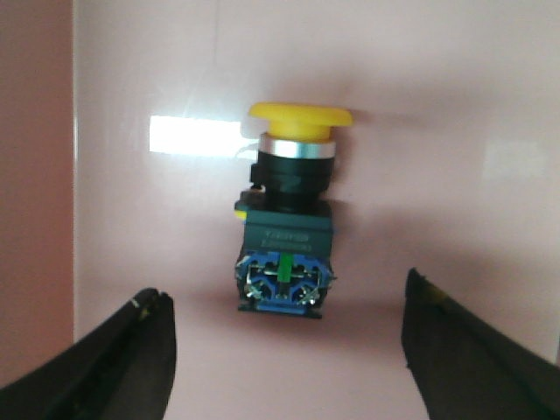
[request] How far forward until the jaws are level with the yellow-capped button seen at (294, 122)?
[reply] 5 centimetres ahead.
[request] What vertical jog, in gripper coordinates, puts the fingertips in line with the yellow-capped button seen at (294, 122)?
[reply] You'd move 4 centimetres up.
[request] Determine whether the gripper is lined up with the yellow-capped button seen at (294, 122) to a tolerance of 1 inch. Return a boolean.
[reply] false
